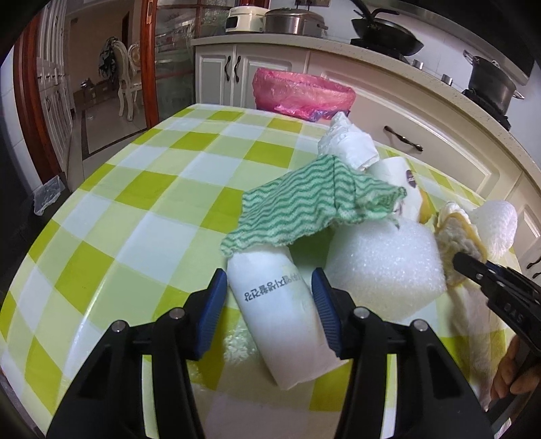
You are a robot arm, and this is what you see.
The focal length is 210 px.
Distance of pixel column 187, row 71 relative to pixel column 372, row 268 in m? The distance of pixel column 372, row 268 from pixel column 187, row 71 is about 1.511 m.
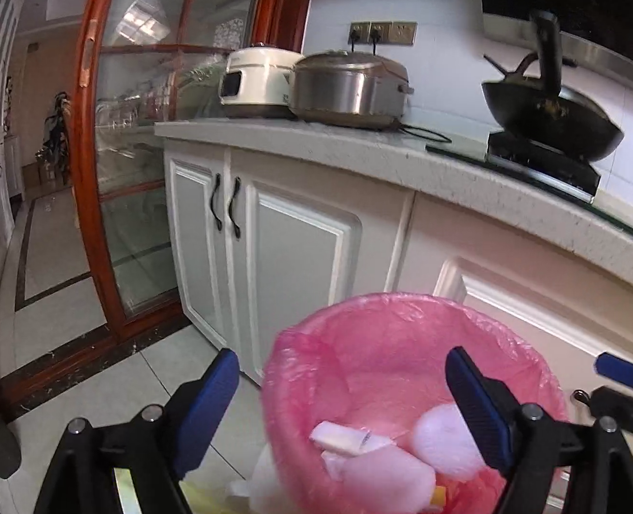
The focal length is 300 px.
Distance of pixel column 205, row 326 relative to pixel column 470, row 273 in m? The distance of pixel column 470, row 273 from pixel column 205, row 326 is about 0.845 m.
